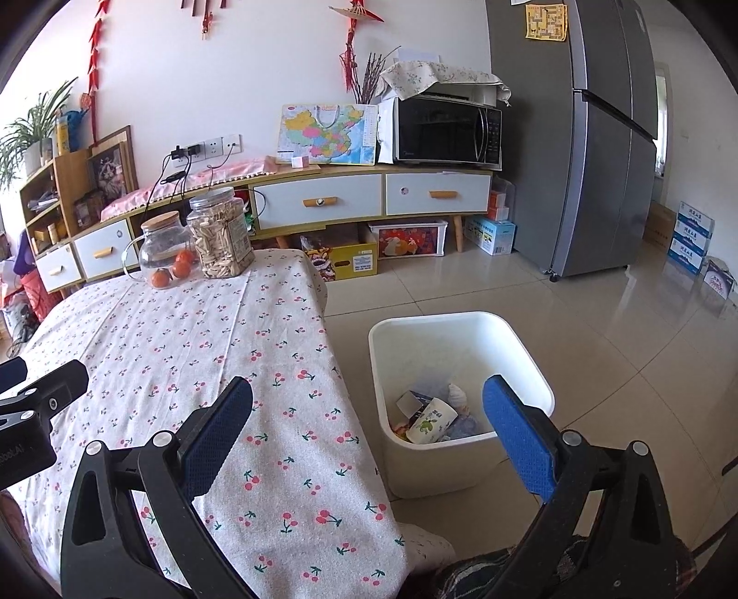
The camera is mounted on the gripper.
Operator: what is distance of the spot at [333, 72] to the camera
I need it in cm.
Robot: I'd estimate 91.8cm.
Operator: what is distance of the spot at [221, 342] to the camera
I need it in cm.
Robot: I'd estimate 32.0cm.
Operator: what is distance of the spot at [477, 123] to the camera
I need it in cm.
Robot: I'd estimate 88.9cm.
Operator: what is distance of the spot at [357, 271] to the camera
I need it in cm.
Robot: I'd estimate 107.7cm.
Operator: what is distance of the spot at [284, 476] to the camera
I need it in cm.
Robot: I'd estimate 18.7cm.
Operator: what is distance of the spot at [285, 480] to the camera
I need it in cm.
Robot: I'd estimate 18.4cm.
